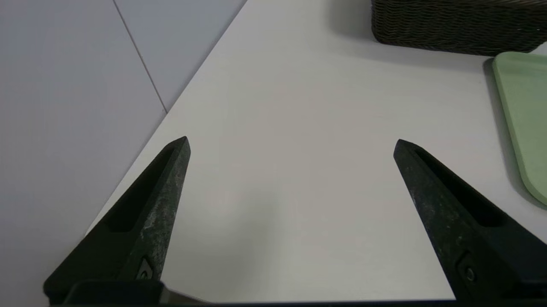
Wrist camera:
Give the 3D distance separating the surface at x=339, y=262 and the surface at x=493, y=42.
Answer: The distance is about 15.9 inches.
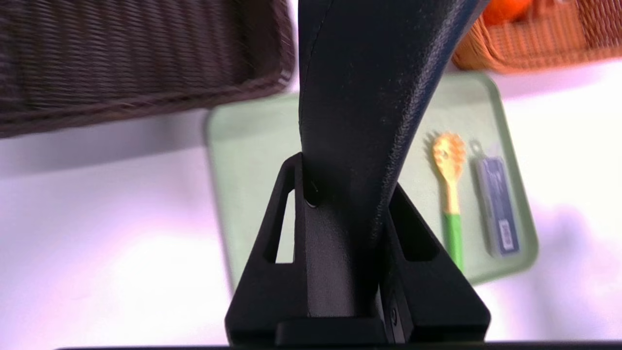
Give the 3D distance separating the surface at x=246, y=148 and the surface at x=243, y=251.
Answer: The distance is about 4.5 inches.
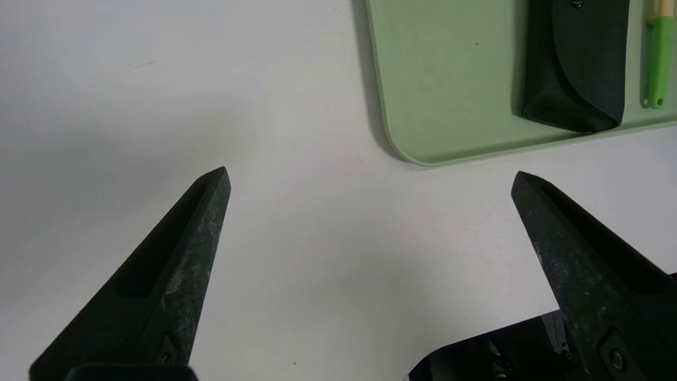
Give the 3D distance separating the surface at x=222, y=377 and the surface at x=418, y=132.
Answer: The distance is about 8.6 inches.
